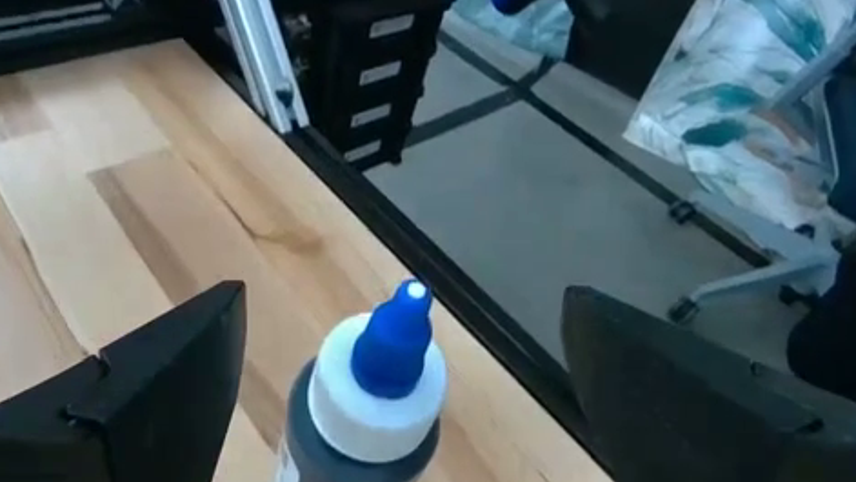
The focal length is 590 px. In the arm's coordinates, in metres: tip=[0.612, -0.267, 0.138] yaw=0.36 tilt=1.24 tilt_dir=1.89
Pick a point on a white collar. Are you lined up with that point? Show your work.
White collar: pixel (373, 424)
Where the gripper would land if lowered vertically: (416, 315)
Offset right in the image ≈ -0.006 m
Offset up in the image ≈ -0.012 m
Image right, in the arm's axes = (cos(yaw), sin(yaw)) = (cos(0.36), sin(0.36)) = (0.936, 0.352)
Image up, in the arm's axes = (-sin(yaw), cos(yaw)) = (-0.352, 0.936)
Move = offset right · image right + offset up · image up = -0.006 · (0.936, 0.352) + (-0.012) · (-0.352, 0.936) = (-0.001, -0.013) m
Target = tip + move = (0.612, -0.267) + (-0.001, -0.013) = (0.611, -0.280) m
Length of the move = √((-0.001)² + (-0.013)²) = 0.013 m
Lined up (within 0.02 m)? 0.013 < 0.02, so yes
